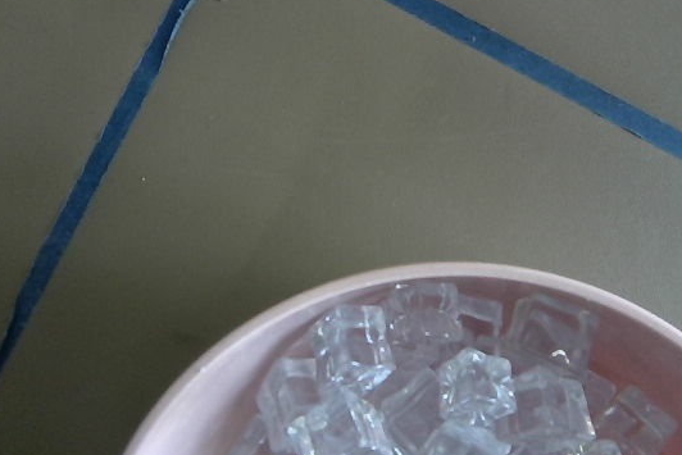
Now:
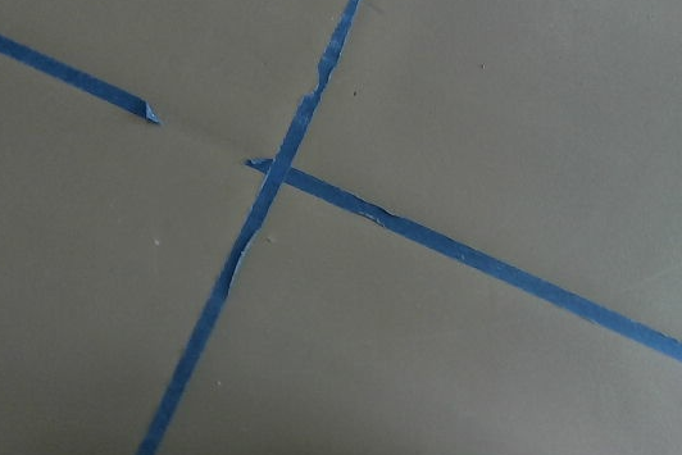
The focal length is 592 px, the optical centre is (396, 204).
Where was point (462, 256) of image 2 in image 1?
[472, 38]
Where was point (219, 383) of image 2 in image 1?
[144, 181]
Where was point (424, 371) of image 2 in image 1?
[410, 184]
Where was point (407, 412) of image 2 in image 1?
[382, 234]
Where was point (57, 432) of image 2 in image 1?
out of view
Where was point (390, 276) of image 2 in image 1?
[374, 57]
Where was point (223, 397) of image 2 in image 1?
[148, 199]
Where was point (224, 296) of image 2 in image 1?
[156, 69]
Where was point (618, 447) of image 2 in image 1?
[654, 301]
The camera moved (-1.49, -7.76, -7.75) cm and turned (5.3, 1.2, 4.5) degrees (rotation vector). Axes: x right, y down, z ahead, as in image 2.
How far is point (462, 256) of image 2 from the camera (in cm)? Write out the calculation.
Same point in image 1: (472, 38)
Lens distortion: small
Without the rotation = (472, 38) rotated by (-5.3, -1.2, -4.5) degrees = (447, 91)
Parallax in y = 91 - 256 = -165 px
Pixels from centre = 91 - 204 = -113 px
Depth = (focal length · move down - pixels from centre · move ahead) / parallax = (592 · (-7.76) - (-113) · (-7.75)) / (-165) = (-4593.92 - 875.75) / (-165) = -5469.67 / (-165) = 33.1 cm
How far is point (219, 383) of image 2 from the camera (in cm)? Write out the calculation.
Same point in image 1: (144, 181)
Lens distortion: small
Without the rotation = (144, 181) rotated by (-5.3, -1.2, -4.5) degrees = (130, 256)
Parallax in y = 256 - 383 = -127 px
Pixels from centre = 256 - 204 = 52 px
Depth = (focal length · move down - pixels from centre · move ahead) / parallax = (592 · (-7.76) - 52 · (-7.75)) / (-127) = (-4593.92 - (-403)) / (-127) = -4190.92 / (-127) = 33.0 cm
